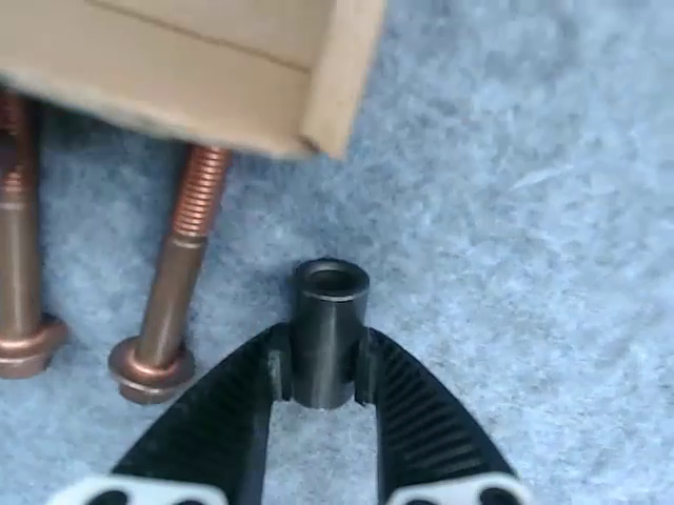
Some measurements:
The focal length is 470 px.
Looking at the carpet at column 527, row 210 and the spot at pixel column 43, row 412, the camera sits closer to the carpet at column 527, row 210.
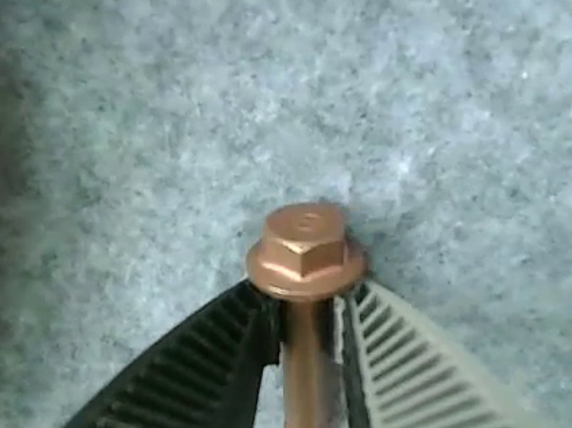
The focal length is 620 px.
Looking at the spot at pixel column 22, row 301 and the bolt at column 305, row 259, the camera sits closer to the bolt at column 305, row 259.
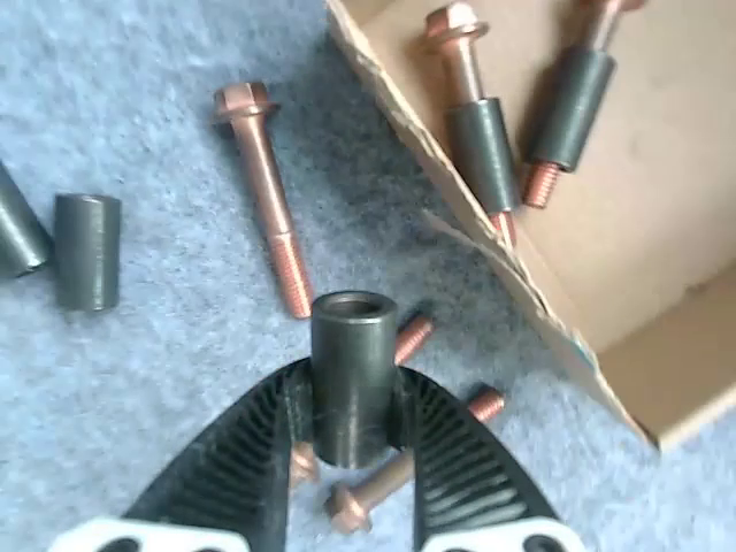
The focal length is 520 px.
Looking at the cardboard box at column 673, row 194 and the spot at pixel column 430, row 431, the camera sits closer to the spot at pixel column 430, row 431.
